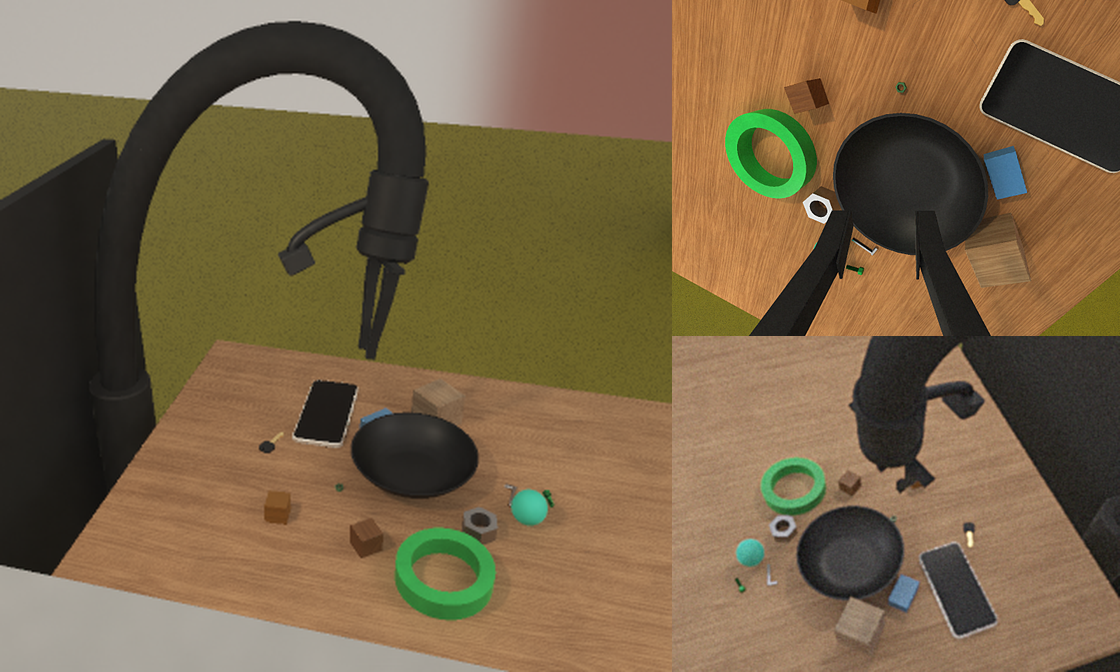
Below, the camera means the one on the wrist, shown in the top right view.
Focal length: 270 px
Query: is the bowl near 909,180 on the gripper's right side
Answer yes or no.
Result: Yes
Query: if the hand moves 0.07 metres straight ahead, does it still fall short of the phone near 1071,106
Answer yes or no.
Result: Yes
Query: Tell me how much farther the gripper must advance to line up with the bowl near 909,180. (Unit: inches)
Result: 6.3 inches
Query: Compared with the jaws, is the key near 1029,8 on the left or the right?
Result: Right
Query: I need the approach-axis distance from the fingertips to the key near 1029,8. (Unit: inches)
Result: 6.7 inches
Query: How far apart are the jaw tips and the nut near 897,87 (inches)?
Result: 7.2 inches
